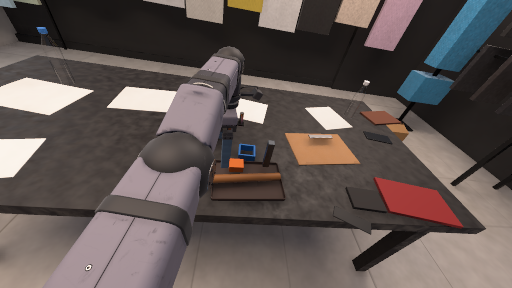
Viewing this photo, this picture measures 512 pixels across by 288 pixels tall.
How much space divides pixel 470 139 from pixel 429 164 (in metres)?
1.007

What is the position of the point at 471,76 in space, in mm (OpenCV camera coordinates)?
(2648, -829, 2319)

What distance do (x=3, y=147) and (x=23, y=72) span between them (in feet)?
2.384

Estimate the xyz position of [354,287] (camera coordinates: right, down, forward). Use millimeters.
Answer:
(649, 945, 1243)

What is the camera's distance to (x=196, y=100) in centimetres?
25.2

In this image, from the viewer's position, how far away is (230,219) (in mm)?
655

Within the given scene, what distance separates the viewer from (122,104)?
1.018m

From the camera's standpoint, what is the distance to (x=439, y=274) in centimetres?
139.7

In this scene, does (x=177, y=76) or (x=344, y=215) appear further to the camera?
(x=177, y=76)

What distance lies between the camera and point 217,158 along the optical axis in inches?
32.90

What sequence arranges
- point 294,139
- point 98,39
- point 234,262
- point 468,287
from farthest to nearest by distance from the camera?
point 98,39 > point 468,287 > point 234,262 > point 294,139

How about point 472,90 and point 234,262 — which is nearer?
point 234,262

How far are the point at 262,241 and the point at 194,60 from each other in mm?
3386

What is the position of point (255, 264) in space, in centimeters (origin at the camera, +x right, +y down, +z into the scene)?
(-0.3, 79.8, 125.0)

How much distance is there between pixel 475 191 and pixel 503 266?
955 millimetres

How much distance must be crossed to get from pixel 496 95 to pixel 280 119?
9.242ft

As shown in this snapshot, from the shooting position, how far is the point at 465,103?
9.408ft

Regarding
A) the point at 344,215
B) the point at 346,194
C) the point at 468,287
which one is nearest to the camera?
the point at 344,215

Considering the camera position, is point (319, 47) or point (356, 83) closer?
point (319, 47)

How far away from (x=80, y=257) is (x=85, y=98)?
4.011ft

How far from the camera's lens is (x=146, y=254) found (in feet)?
0.462

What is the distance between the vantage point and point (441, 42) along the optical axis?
2411 mm

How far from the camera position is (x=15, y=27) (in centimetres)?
313.6
